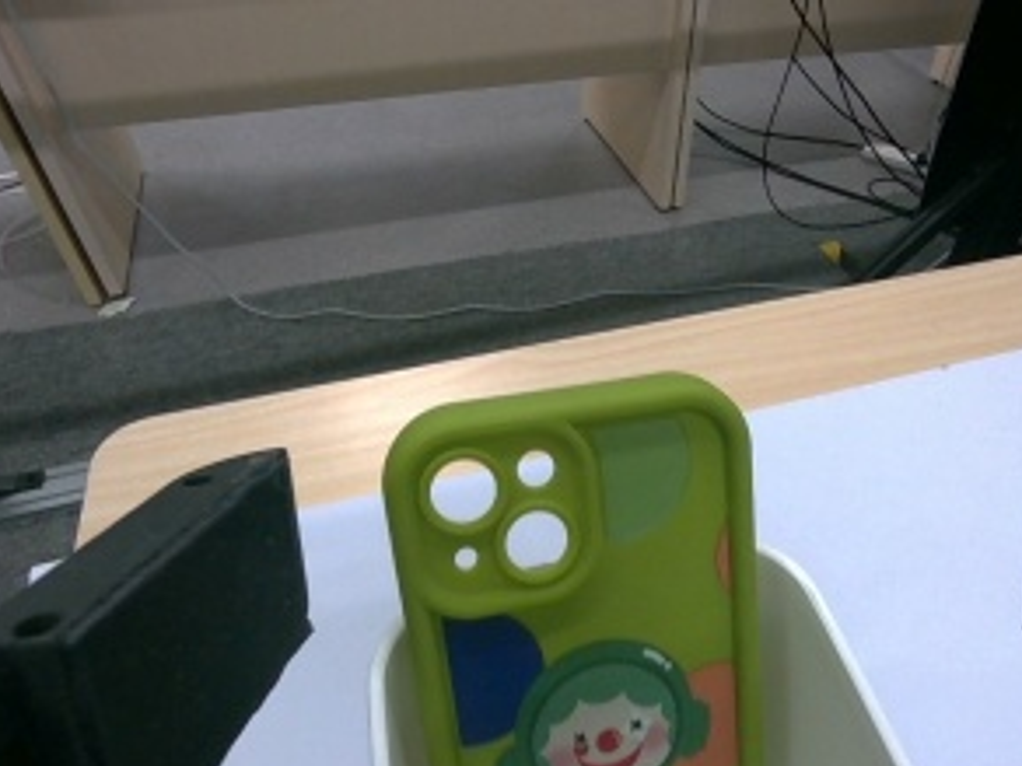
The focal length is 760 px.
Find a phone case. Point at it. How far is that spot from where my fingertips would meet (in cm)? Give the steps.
Where the fingertips would meet: pixel (668, 471), depth ≈ 11.4 cm
Phone case: pixel (565, 494), depth ≈ 15.3 cm
Ahead = object depth - fingertip depth = 15.3 - 11.4 = 3.9 cm
Right of the fingertips ≈ -1.7 cm
Down from the fingertips ≈ 0.7 cm
Straight-line distance = √(ahead² + right² + down²) = √(3.9² + (-1.7)² + 0.7²) = 4.3 cm
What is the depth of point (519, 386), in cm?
38.1
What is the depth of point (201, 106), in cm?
133.3
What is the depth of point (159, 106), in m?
1.310
